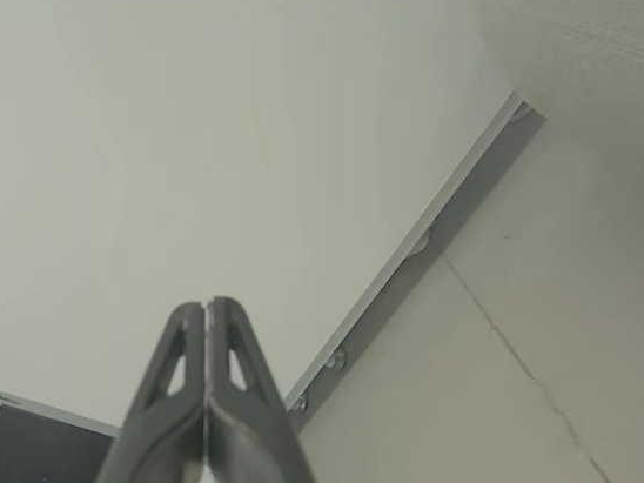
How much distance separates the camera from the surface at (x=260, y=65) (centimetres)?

Somewhere near 67.1 cm.

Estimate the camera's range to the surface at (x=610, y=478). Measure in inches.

Somewhere near 22.2 in.

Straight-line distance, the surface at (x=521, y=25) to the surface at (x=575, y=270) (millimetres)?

I get 375 mm.

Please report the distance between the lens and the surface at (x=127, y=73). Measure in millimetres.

631 mm.

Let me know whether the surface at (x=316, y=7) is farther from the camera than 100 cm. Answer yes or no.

no

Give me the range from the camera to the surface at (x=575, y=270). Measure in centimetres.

It's roughly 68.2 cm from the lens.

